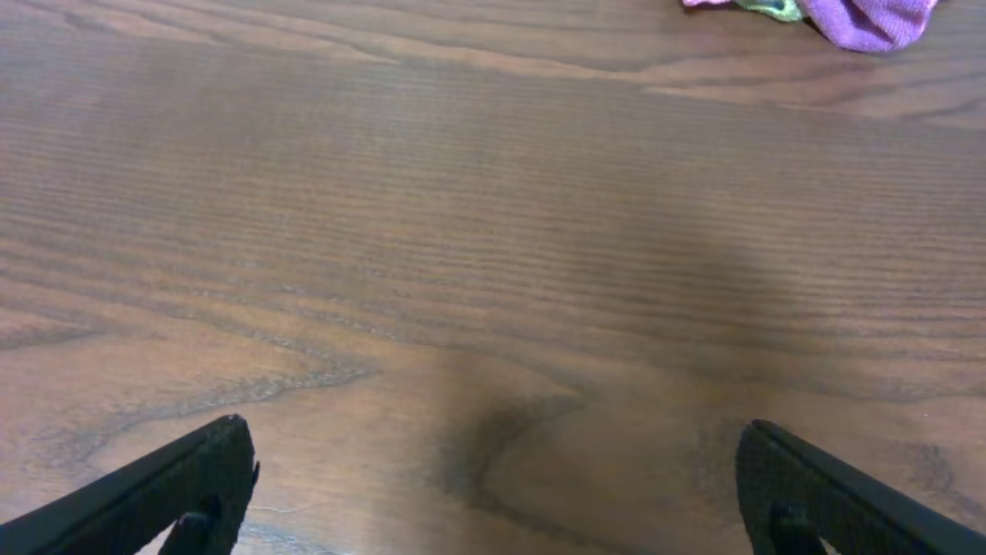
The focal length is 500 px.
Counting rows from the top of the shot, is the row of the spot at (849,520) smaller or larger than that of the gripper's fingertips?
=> larger
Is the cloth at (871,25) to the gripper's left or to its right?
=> right
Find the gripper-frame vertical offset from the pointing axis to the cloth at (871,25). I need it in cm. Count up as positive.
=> 8.4
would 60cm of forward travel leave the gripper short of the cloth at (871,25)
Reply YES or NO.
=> NO
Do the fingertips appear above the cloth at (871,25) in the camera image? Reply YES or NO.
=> NO
